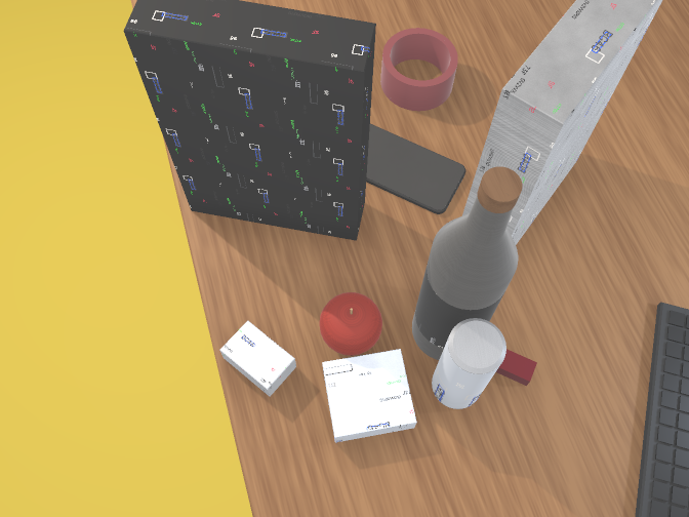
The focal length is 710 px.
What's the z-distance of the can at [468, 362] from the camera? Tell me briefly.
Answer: It's 63 cm away.
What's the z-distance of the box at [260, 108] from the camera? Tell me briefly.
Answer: It's 64 cm away.
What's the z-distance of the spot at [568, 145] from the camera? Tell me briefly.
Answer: It's 67 cm away.
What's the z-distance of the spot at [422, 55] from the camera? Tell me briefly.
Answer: It's 94 cm away.
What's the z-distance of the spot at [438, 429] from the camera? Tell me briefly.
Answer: It's 73 cm away.
